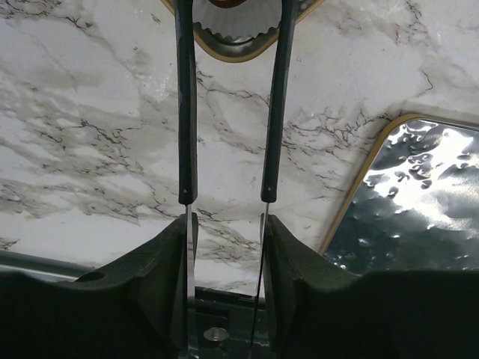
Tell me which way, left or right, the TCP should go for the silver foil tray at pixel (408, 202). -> right
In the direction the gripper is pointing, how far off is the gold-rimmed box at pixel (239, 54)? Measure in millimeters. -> 41 mm
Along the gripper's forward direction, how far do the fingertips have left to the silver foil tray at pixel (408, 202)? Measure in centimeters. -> 6.5 cm
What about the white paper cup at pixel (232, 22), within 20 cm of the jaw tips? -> yes
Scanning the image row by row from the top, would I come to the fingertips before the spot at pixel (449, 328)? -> yes
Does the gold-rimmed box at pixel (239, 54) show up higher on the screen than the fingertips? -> yes
